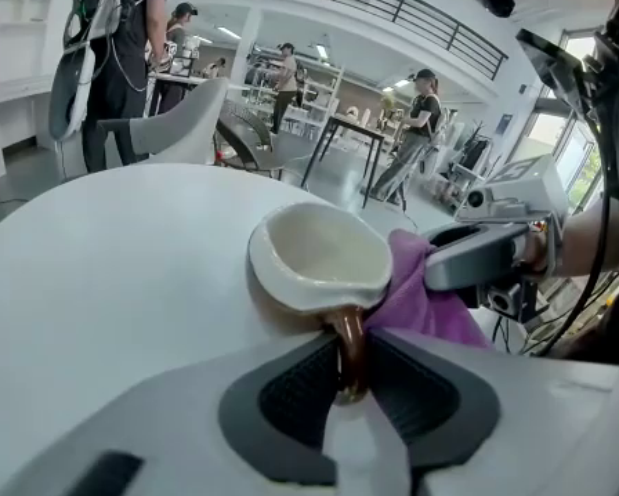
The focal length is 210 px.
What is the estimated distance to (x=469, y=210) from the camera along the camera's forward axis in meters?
0.18

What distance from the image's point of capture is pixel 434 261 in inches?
5.39

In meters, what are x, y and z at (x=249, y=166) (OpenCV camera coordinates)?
(-0.314, -0.407, 1.024)

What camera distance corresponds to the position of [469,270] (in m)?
0.13

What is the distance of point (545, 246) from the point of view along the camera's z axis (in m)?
0.12

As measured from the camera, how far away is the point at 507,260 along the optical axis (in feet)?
0.41

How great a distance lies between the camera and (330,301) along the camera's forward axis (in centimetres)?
10.7

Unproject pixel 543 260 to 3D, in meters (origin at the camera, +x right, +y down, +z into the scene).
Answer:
(0.222, 0.018, 0.127)

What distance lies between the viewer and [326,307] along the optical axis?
108mm

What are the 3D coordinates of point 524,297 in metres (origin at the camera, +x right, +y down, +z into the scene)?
(0.205, 0.055, 0.139)

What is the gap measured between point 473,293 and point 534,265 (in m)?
0.07

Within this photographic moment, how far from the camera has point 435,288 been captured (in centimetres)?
13.7

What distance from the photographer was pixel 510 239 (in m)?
0.12
